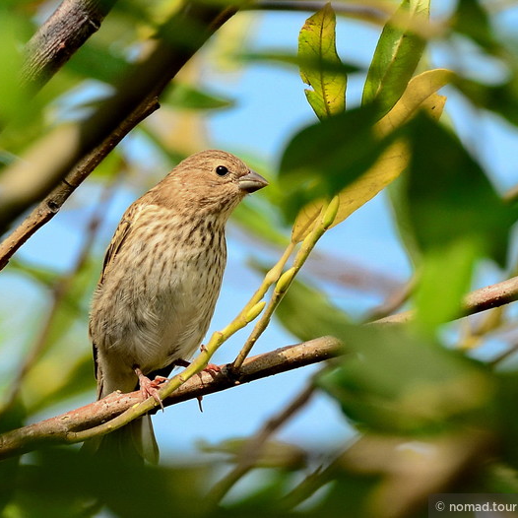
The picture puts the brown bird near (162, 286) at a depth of 53.0 cm.
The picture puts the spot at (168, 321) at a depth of 53.2 cm.
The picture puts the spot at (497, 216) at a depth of 22.5 cm.
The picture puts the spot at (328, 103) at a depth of 25.7 cm.
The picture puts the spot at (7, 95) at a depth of 21.7 cm.
